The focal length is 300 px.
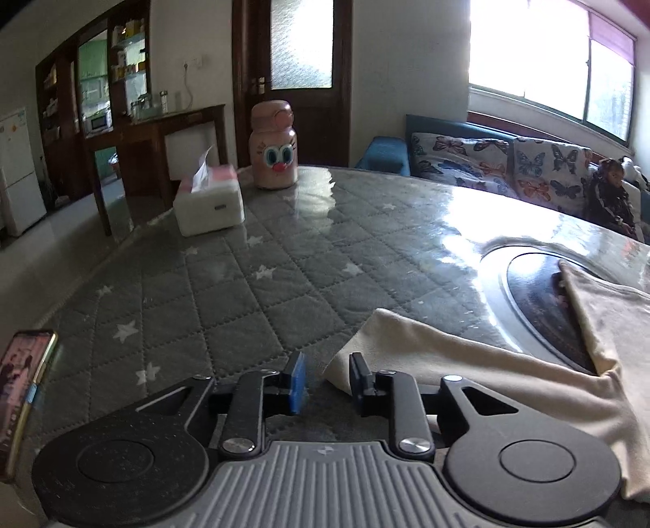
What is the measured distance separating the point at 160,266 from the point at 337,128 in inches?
78.91

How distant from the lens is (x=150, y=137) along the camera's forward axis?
4.405 feet

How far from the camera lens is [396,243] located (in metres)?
0.349

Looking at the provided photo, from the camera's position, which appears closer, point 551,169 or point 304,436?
point 304,436

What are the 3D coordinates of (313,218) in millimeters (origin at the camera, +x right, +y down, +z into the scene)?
(-18, -91, 401)

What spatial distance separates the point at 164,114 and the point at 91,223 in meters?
1.229

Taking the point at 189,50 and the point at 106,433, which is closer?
the point at 106,433

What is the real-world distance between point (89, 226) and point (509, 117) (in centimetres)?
377.3

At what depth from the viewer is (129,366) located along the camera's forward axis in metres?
0.195

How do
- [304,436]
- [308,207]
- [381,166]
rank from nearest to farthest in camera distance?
[304,436], [308,207], [381,166]

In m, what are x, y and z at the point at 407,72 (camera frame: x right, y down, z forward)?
(0.519, -1.379, 1.539)

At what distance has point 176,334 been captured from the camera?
227 millimetres

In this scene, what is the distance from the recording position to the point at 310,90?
6.277ft

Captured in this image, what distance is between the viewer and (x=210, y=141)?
2002 millimetres

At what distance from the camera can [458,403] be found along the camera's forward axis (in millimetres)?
77

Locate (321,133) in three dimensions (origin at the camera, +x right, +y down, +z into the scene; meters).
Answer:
(-0.039, -1.142, 2.047)

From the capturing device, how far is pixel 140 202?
234.8 cm

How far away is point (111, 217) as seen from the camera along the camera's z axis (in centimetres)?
212.5

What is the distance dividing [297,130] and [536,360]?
2.301 metres

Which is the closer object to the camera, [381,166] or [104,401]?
[104,401]

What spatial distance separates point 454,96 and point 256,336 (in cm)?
205.5

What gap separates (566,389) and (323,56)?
250.6 centimetres

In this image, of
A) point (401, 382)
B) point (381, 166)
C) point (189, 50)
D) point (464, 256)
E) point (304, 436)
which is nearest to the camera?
point (401, 382)
